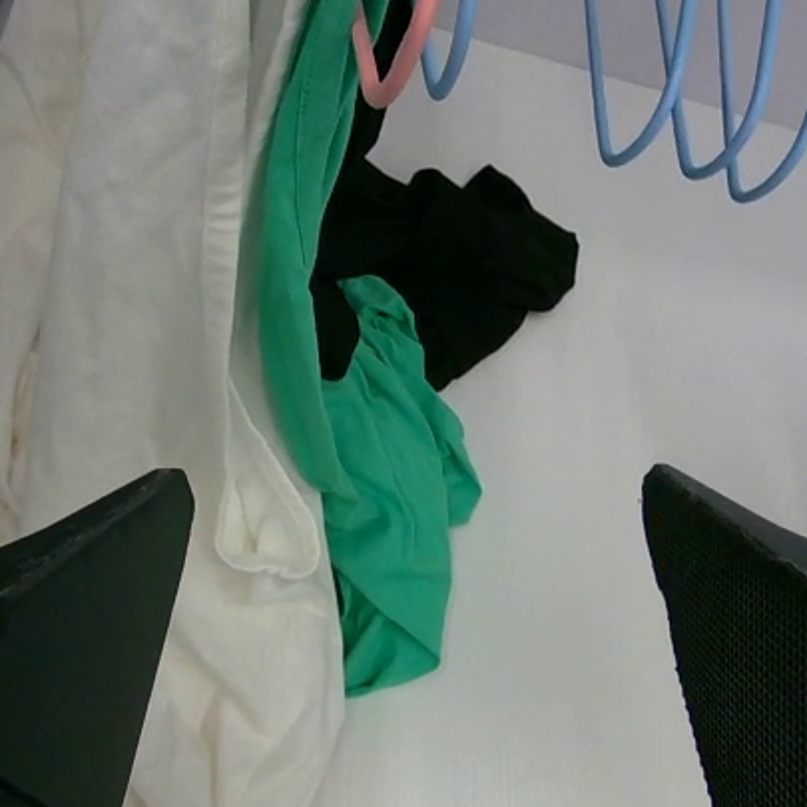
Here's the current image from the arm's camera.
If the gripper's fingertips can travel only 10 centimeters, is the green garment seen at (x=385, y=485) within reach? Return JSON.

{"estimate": false}

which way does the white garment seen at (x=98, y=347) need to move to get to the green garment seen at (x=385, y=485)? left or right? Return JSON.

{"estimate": "right"}

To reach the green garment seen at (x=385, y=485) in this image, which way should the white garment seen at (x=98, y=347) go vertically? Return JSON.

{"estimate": "down"}

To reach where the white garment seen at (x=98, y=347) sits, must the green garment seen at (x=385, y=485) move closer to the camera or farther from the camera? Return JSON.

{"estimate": "closer"}

